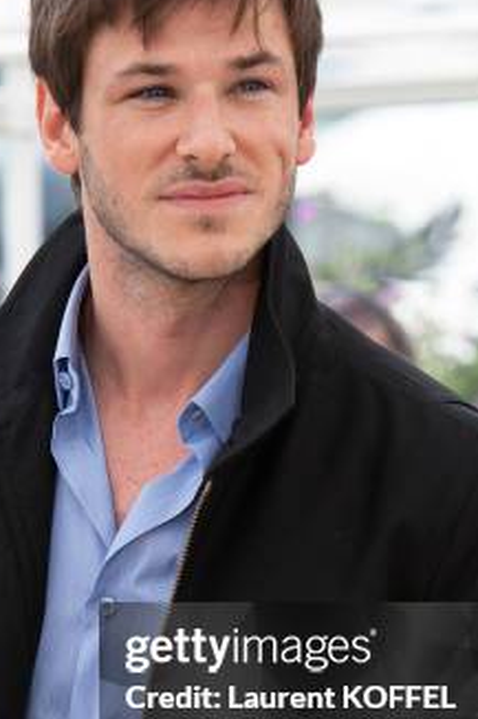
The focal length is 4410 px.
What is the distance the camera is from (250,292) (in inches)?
126

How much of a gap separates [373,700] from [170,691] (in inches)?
5.7

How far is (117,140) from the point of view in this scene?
122 inches

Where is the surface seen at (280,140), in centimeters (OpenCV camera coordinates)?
(3, -15, 306)

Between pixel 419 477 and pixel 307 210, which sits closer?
pixel 419 477

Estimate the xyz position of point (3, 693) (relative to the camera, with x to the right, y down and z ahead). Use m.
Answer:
(-0.16, 0.23, 3.04)

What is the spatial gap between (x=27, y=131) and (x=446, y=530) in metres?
4.68

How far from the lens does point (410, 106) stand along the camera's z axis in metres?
7.60

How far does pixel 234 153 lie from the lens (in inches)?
118

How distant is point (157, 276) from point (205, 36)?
0.22 m

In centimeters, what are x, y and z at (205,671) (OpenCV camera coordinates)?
(-2, 21, 299)

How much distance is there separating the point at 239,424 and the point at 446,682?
23cm

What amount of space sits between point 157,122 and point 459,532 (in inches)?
14.5

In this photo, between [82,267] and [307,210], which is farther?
[307,210]

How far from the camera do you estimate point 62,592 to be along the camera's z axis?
3108 millimetres

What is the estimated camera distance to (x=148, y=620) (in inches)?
119

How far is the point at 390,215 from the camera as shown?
8494 mm

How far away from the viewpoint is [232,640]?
3.02 m

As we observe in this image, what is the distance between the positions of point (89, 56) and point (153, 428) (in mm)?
278

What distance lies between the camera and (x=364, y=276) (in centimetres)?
826
